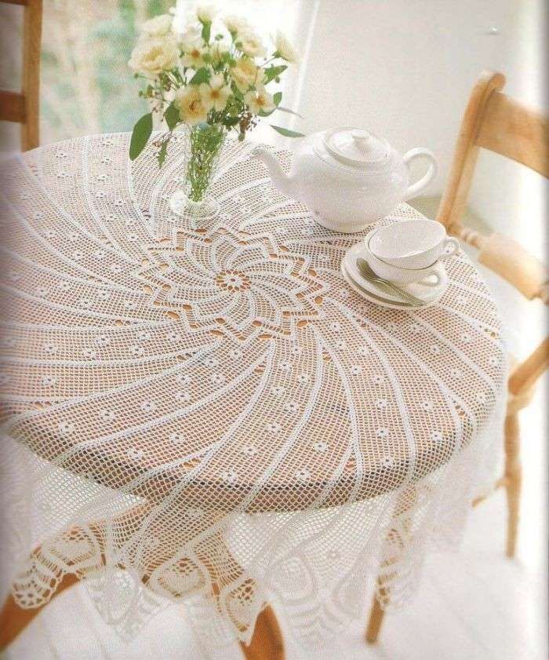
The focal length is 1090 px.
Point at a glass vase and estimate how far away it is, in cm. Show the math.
Position in the image: (200, 173)
Opposite edges: (190, 216), (210, 124)
Size in the image = sqrt((210 - 190)**2 + (216 - 124)**2) = 94 px
Physical size ~ 12.7 cm
Distance = focal length * physical size / size in the image = 1090 * 12.7 / 94 = 147.3 cm
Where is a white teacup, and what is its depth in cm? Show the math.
Position in the image: (412, 243)
Opposite edges: (368, 245), (459, 242)
Size in the image = sqrt((459 - 368)**2 + (245 - 242)**2) = 91 px
Physical size ~ 12.2 cm
Distance = focal length * physical size / size in the image = 1090 * 12.2 / 91 = 146.1 cm
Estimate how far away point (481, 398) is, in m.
1.314
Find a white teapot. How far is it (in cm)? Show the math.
Position in the image: (347, 177)
Opposite edges: (252, 154), (429, 180)
Size in the image = sqrt((429 - 252)**2 + (180 - 154)**2) = 179 px
Physical size ~ 24.3 cm
Distance = focal length * physical size / size in the image = 1090 * 24.3 / 179 = 148.0 cm
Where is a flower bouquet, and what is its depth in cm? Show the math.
Position in the image: (205, 89)
Opposite edges: (177, 212), (224, 17)
Size in the image = sqrt((224 - 177)**2 + (212 - 17)**2) = 201 px
Physical size ~ 25.4 cm
Distance = focal length * physical size / size in the image = 1090 * 25.4 / 201 = 137.7 cm
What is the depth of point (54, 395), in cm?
122.1
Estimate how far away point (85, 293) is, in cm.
135.4
